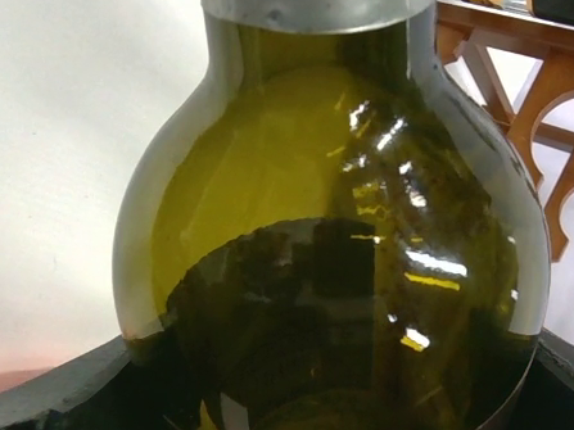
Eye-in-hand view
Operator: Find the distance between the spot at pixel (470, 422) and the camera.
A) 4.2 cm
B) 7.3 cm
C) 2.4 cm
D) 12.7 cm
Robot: B
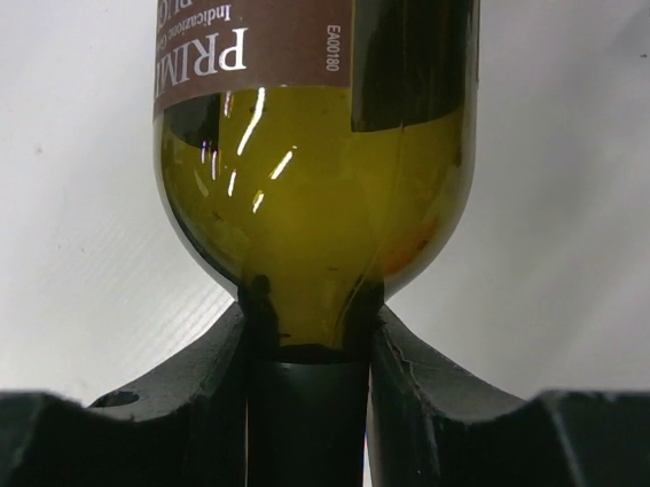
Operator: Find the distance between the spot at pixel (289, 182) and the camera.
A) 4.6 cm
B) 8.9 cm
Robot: B
